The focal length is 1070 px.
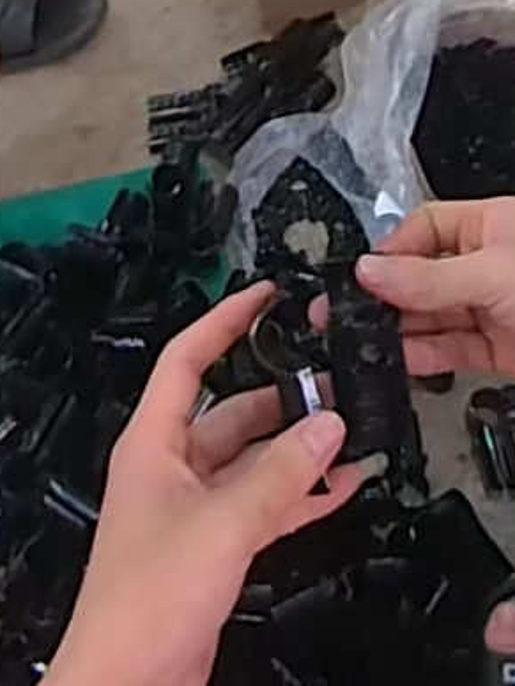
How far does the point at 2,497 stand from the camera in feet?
2.714

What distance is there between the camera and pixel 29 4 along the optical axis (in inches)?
39.87

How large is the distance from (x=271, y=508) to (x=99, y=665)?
0.264 ft

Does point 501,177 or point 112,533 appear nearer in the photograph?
point 112,533

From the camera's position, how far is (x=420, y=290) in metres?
0.439

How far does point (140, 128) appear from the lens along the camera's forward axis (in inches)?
40.81

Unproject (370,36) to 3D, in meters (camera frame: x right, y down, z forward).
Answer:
(0.103, -0.280, 0.942)

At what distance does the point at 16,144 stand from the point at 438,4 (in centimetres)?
43.2

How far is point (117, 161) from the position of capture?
3.381ft

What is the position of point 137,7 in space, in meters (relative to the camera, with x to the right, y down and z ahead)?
(-0.126, -0.348, 1.076)

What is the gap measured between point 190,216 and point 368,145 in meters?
0.181

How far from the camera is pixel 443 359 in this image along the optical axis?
0.473m

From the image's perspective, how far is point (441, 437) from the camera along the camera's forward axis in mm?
920

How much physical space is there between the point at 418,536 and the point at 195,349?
0.470 metres

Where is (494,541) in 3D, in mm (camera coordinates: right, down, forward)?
(195, 161, 901)

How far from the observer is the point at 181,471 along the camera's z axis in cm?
42.8

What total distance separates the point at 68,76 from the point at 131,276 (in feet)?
0.854

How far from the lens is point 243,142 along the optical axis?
99.6cm

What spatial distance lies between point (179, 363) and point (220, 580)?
89 mm
